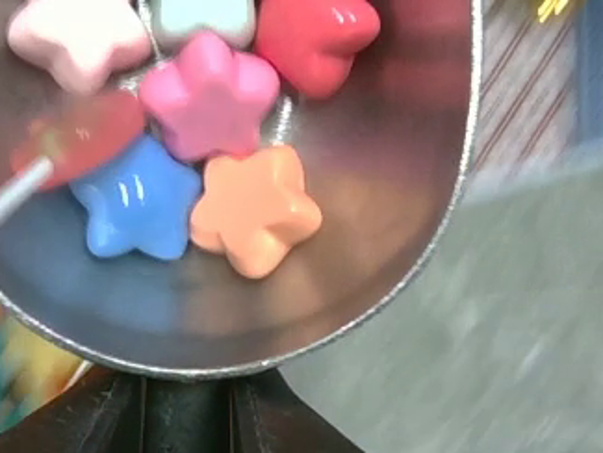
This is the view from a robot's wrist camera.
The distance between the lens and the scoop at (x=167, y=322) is 11.7 centimetres.
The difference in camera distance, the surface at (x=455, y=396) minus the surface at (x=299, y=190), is 38.1 centimetres.
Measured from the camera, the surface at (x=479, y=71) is 11.0 centimetres away.
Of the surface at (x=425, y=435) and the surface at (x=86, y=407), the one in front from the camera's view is the surface at (x=86, y=407).
